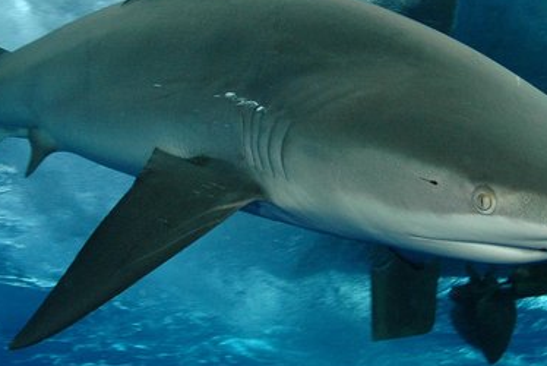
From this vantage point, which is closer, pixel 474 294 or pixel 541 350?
pixel 474 294

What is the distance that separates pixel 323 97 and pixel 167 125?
780 millimetres

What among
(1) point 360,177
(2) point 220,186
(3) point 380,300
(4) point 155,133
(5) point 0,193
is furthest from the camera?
(5) point 0,193

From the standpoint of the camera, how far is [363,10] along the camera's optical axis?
2.63 metres

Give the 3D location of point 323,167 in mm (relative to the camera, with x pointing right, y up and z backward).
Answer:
(158, 49, -2177)

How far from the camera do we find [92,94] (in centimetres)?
322

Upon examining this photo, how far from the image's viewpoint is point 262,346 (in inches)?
941

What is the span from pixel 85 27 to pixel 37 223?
11.8 m

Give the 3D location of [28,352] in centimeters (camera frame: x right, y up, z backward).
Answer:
(-883, -608, -2602)

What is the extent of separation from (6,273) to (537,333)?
15.1m

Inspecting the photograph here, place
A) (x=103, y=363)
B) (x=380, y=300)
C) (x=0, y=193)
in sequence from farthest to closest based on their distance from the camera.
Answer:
1. (x=103, y=363)
2. (x=0, y=193)
3. (x=380, y=300)

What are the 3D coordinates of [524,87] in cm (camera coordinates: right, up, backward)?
(80, 30, -217)

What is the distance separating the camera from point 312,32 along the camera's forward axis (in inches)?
102

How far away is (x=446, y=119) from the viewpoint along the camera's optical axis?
6.54ft

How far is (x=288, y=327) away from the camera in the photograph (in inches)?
839

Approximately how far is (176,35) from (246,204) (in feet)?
3.20

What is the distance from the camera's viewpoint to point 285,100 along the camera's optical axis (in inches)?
95.3

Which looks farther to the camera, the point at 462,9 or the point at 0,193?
the point at 0,193

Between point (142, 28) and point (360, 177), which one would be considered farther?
point (142, 28)

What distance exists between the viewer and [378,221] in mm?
2052

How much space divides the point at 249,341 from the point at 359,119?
22.0 m

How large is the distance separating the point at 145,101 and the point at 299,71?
773 mm

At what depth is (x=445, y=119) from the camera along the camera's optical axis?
199cm
